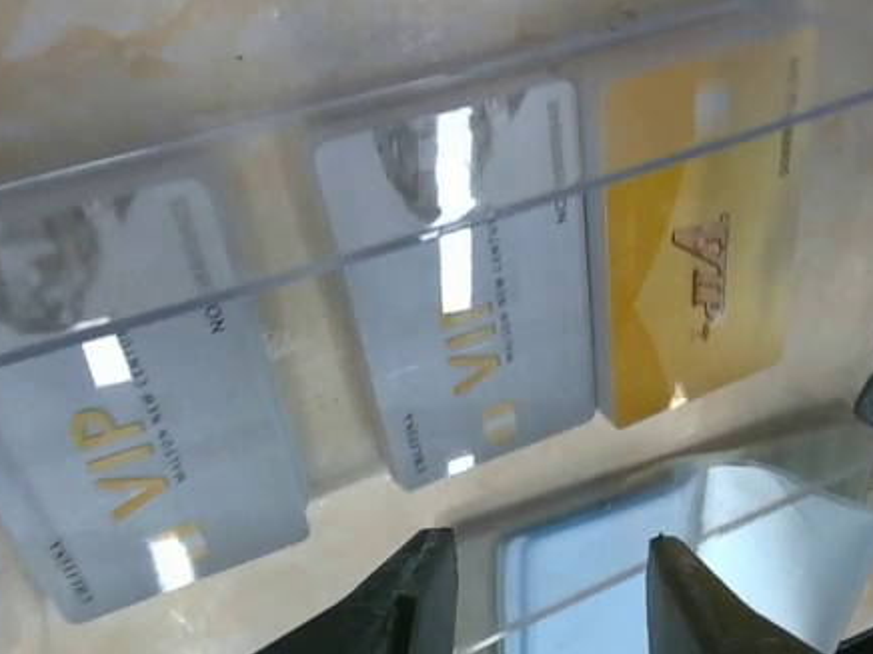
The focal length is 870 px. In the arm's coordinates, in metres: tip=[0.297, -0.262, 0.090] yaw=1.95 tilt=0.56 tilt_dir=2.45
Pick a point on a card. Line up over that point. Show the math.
Card: at (469, 305)
Going straight down, the gripper lands at: (411, 391)
Offset right in the image ≈ 0.014 m
Offset up in the image ≈ 0.019 m
Image right, in the arm's axes = (cos(yaw), sin(yaw)) = (cos(1.95), sin(1.95)) = (-0.370, 0.929)
Image up, in the arm's axes = (-sin(yaw), cos(yaw)) = (-0.929, -0.370)
Move = offset right × image right + offset up × image up = 0.014 × (-0.370, 0.929) + 0.019 × (-0.929, -0.370) = (-0.023, 0.006) m
Target = tip + move = (0.297, -0.262) + (-0.023, 0.006) = (0.274, -0.256) m
Distance to move = √((-0.023)² + 0.006²) = 0.024 m
Already lined up (within 0.02 m)? 0.024 ≥ 0.02, so no
